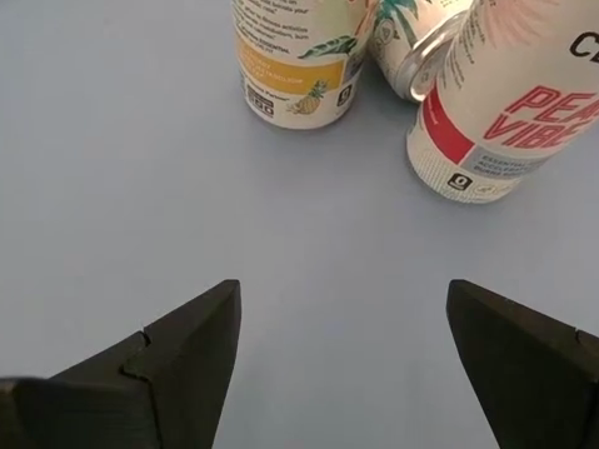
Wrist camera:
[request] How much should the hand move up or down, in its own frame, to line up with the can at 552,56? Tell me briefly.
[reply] A correction of 6.2 centimetres up.
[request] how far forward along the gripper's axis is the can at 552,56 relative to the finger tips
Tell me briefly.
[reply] Roughly 2.0 centimetres ahead of the tips.
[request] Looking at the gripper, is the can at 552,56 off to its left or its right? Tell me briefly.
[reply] Right, I think.
